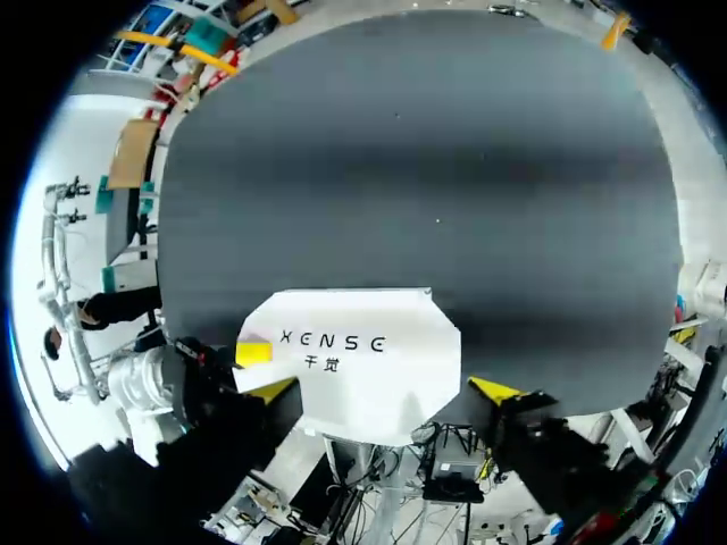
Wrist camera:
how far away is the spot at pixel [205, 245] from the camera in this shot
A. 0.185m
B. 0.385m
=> B
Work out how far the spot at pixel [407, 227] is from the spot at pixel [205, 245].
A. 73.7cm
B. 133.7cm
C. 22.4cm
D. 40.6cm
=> D
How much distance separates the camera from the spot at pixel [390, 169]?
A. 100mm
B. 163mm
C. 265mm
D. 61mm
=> C
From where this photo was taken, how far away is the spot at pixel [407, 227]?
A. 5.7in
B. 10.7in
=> B
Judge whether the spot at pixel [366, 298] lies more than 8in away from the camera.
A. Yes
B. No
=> A
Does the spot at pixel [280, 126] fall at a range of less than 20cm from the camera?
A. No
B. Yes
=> A
